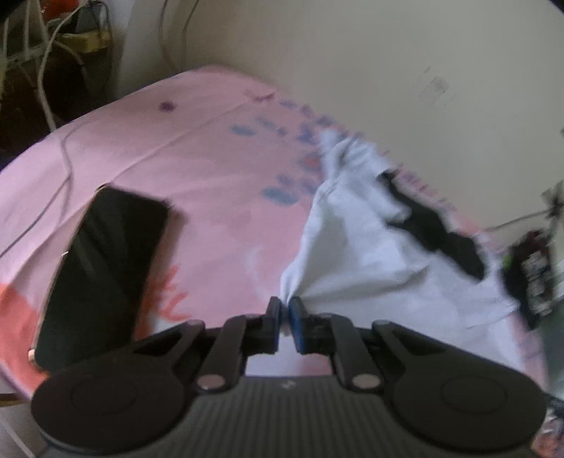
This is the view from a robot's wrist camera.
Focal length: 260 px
### Give the pixel coordinates of a black phone.
(102, 261)

### From where this photo was taken, how far away is the cream wall at (353, 63)? Answer in meters. Roughly is fine. Tell me briefly.
Somewhere near 0.41 metres.

### Check: the point at (313, 40) nearer than 0.16 metres to camera? Answer yes or no.
No

